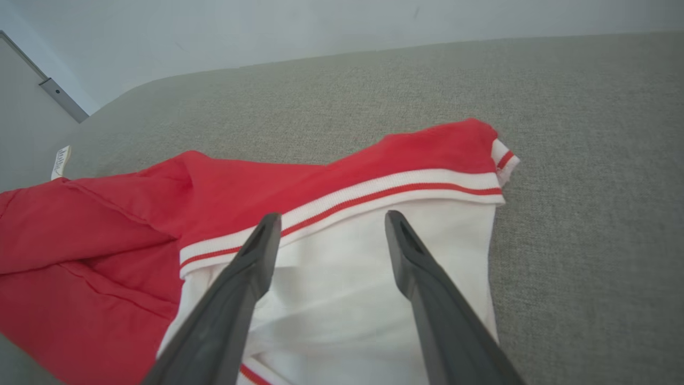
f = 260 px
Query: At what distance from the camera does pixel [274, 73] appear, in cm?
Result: Roughly 30.0 cm.
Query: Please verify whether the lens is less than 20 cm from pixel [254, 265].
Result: Yes.
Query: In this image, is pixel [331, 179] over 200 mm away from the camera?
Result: No.
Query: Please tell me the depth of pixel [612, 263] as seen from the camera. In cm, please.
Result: Roughly 10.8 cm.
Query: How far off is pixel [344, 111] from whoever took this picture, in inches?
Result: Roughly 8.6 in.
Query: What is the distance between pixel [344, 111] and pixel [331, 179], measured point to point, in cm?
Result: Roughly 10.1 cm.
